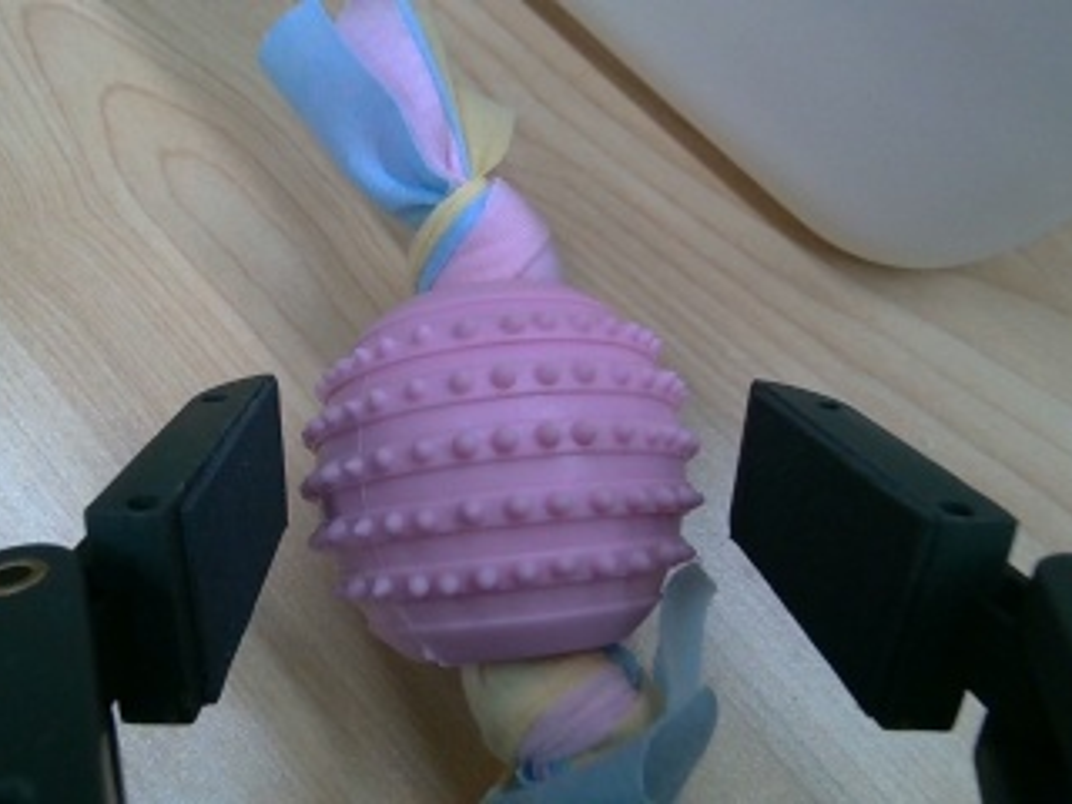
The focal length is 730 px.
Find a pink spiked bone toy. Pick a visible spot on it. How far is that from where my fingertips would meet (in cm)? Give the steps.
Where the fingertips would meet: pixel (508, 444), depth ≈ 11.2 cm
Pink spiked bone toy: pixel (497, 440), depth ≈ 7.2 cm
Forward = object depth - fingertip depth = 7.2 - 11.2 = -4.0 cm
Right of the fingertips ≈ -0.4 cm
Down from the fingertips ≈ -0.3 cm
Straight-line distance = √(forward² + right² + down²) = √((-4.0)² + (-0.4)² + (-0.3)²) = 4.0 cm
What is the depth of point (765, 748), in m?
0.127
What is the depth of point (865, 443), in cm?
8.0
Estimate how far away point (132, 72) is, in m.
0.159
